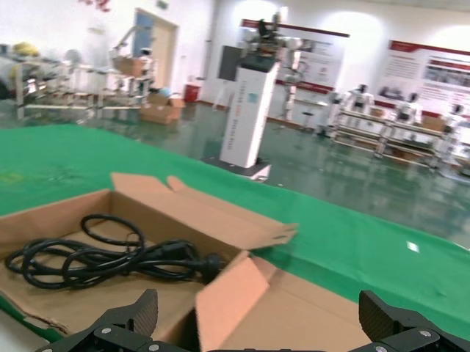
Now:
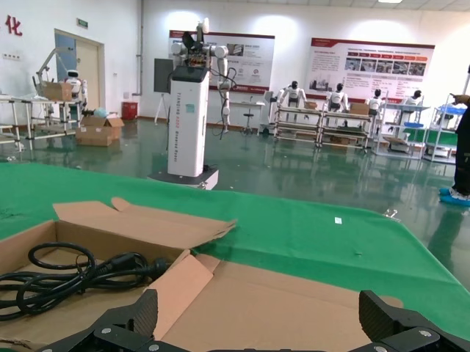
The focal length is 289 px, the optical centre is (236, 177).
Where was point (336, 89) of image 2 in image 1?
[408, 99]
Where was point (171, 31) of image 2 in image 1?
[244, 20]
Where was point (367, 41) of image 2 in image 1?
[456, 50]
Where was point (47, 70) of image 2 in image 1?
[125, 45]
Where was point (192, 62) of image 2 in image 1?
[262, 51]
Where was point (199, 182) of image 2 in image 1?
[251, 174]
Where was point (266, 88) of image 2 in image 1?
[331, 88]
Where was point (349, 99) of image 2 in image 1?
[423, 111]
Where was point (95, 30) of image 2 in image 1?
[173, 12]
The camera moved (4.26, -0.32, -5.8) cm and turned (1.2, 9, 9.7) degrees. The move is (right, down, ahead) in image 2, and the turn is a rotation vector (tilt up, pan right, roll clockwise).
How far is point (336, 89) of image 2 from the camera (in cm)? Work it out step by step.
Match in image 1: (408, 99)
Lens distortion: small
Corrected for the turn = (408, 99) rotated by (-1.2, -9, -9.7) degrees = (337, 89)
Disparity in x = 337 - 336 = 1 px, too small to triangulate
Estimated depth ≈ 628.3 cm
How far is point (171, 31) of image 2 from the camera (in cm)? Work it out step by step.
Match in image 1: (244, 20)
Lens distortion: small
Corrected for the turn = (244, 20) rotated by (-1.2, -9, -9.7) degrees = (172, 30)
Disparity in x = 172 - 171 = 1 px, too small to triangulate
Estimated depth ≈ 660.6 cm
